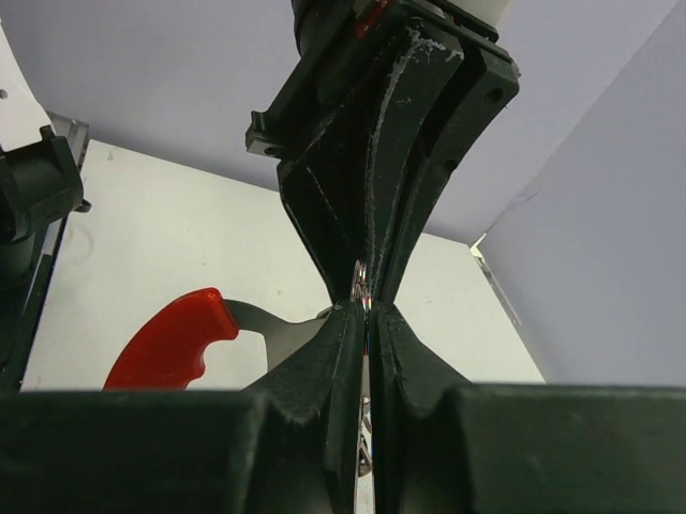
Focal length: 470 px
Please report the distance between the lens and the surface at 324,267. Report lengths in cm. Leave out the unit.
20.5
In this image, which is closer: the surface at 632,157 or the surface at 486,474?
surface at 486,474
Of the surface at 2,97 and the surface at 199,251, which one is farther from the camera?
surface at 199,251
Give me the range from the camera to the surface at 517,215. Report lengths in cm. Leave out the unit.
92.4
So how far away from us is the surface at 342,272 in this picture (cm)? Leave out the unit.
19.6
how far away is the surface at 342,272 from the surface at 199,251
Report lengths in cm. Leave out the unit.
43.2
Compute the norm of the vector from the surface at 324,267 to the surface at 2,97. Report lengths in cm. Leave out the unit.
29.4
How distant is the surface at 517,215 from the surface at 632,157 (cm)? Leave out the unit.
24.8
